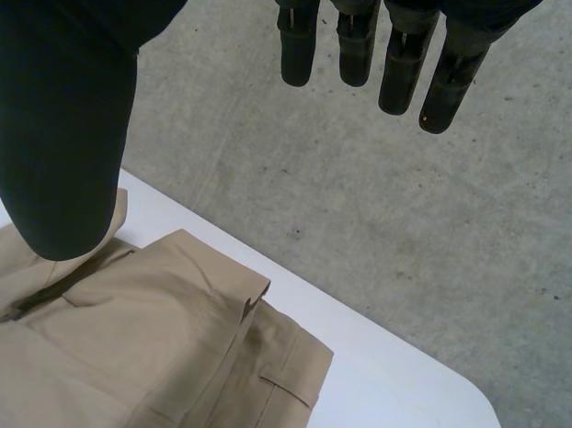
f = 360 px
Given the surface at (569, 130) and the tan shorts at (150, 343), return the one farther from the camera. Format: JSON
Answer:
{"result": "surface at (569, 130)"}
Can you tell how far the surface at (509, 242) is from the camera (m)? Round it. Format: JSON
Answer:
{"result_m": 0.60}
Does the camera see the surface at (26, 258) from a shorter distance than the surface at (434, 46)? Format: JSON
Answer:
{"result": true}
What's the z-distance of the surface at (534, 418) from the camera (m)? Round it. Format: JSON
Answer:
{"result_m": 0.65}
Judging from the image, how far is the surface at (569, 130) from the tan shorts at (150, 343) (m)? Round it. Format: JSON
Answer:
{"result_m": 0.65}
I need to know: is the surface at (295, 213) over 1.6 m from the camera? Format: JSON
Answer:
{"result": false}
